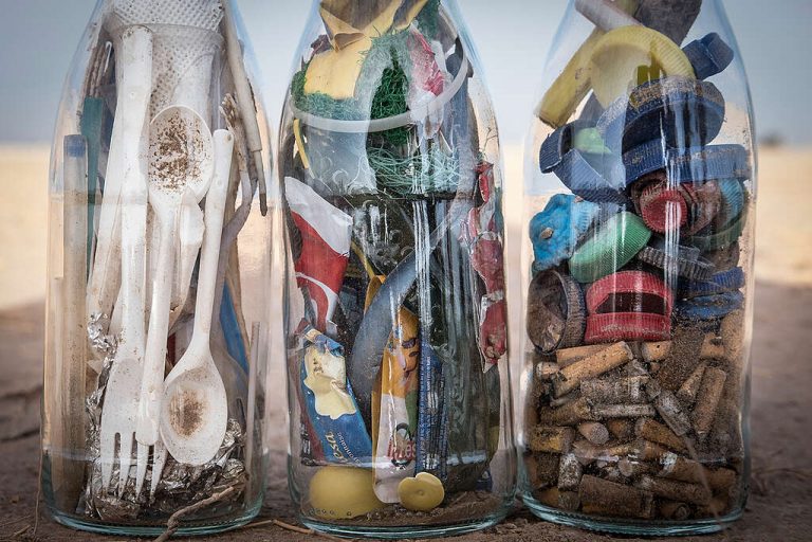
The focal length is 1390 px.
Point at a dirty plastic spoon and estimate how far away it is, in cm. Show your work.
Pixel: (167, 198)
Endpoints: (145, 443), (183, 106)
Size in pixels = √((183 − 145)² + (443 − 106)²) = 339 px
True size ≈ 11.9 cm
Distance from the camera = focal length × true size / size in pixels = 1390 × 11.9 / 339 = 48.8 cm
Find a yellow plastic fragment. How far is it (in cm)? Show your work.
Pixel: (633, 61)
Endpoints: (590, 72), (681, 49)
Size in pixels = √((681 − 590)² + (72 − 49)²) = 94 px
True size ≈ 3.4 cm
Distance from the camera = focal length × true size / size in pixels = 1390 × 3.4 / 94 = 50.3 cm
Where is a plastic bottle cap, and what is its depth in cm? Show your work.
Pixel: (687, 162)
Endpoints: (623, 161), (750, 164)
Size in pixels = √((750 − 623)² + (164 − 161)²) = 127 px
True size ≈ 4.6 cm
Distance from the camera = focal length × true size / size in pixels = 1390 × 4.6 / 127 = 50.3 cm
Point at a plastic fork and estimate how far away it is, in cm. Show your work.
Pixel: (131, 265)
Endpoints: (122, 493), (137, 26)
Size in pixels = √((137 − 122)² + (493 − 26)²) = 467 px
True size ≈ 16.4 cm
Distance from the camera = focal length × true size / size in pixels = 1390 × 16.4 / 467 = 48.8 cm
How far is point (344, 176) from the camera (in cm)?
49.3
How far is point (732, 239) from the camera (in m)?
0.501
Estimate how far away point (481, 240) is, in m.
0.503
